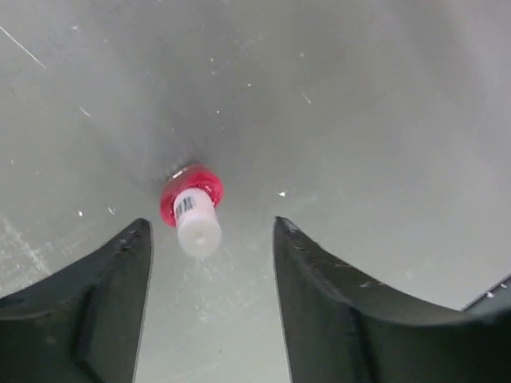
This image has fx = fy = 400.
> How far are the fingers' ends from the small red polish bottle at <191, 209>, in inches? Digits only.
0.5
